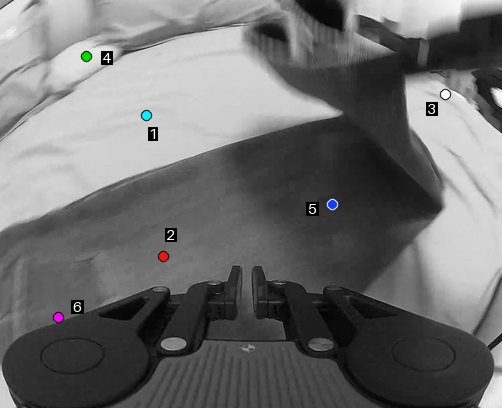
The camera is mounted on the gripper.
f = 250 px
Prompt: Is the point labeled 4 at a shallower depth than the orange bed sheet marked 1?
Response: No

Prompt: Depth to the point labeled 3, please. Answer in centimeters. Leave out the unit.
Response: 48.6

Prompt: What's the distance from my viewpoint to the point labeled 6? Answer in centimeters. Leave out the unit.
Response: 18.8

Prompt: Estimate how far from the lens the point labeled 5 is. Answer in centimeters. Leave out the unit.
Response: 27.2

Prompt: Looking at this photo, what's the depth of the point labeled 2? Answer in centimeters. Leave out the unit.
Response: 23.3

